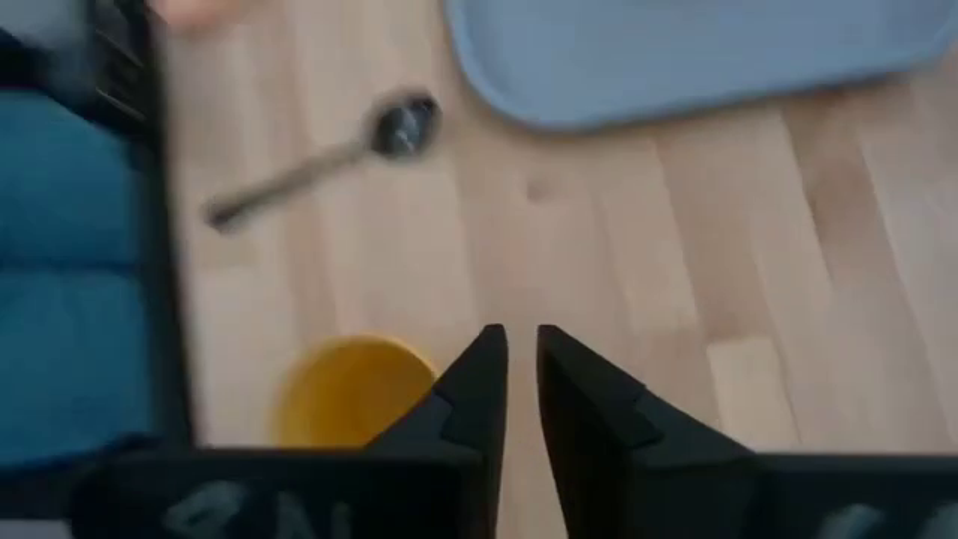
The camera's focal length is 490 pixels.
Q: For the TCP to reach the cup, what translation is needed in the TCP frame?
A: 0.07 meters to the left, 0.09 meters down, 0.13 meters forward
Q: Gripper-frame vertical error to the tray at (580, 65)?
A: 0.07 meters up
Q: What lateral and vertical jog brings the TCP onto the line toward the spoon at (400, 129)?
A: 0.06 meters to the left, 0.03 meters up
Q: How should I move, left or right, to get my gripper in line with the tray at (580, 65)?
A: right
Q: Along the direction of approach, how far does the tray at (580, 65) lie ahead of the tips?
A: 0.27 meters
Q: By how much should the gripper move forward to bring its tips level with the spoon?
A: 0.24 meters
